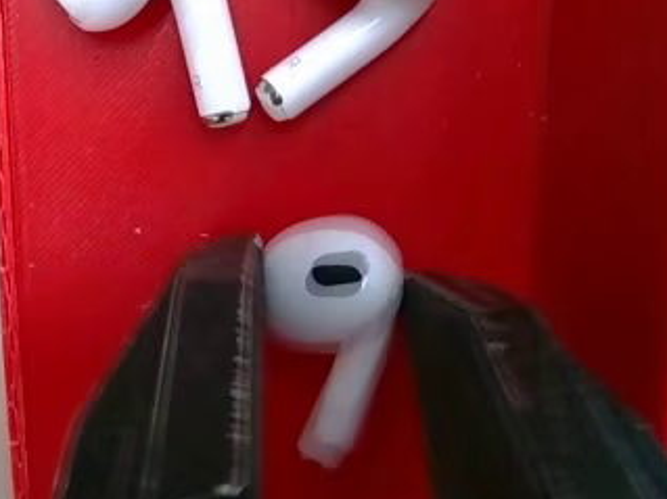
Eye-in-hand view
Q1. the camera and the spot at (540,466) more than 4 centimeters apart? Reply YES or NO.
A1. YES

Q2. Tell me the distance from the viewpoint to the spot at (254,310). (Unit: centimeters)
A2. The camera is 8.0 centimeters from the spot at (254,310).

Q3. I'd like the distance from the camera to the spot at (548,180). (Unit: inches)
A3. Depth: 4.7 inches.

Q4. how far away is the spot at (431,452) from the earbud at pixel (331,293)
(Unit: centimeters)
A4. Straight line: 2.1 centimeters.

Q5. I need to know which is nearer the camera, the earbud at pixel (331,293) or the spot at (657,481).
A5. The spot at (657,481) is nearer.

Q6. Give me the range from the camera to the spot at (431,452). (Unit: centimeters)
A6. Approximately 8.8 centimeters.

